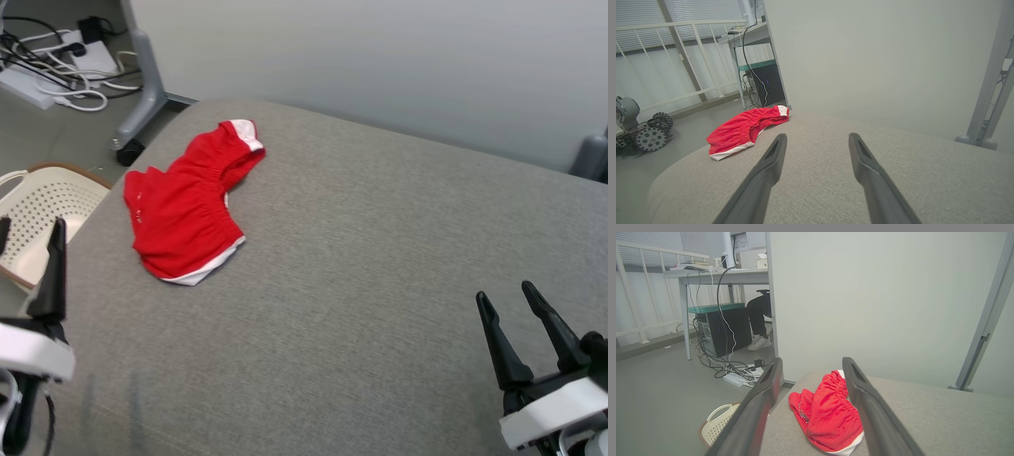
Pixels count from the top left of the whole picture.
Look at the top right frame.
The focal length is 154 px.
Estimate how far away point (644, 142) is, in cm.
123.6
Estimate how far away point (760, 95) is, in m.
1.915
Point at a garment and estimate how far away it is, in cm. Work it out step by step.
Pixel: (746, 129)
Endpoints: (710, 146), (788, 109)
Size in pixels = √((788 - 710)² + (146 - 109)²) = 86 px
Real size ≈ 24.6 cm
Depth = focal length · real size / size in pixels = 154 · 24.6 / 86 = 44.1 cm
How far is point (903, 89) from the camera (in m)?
0.570
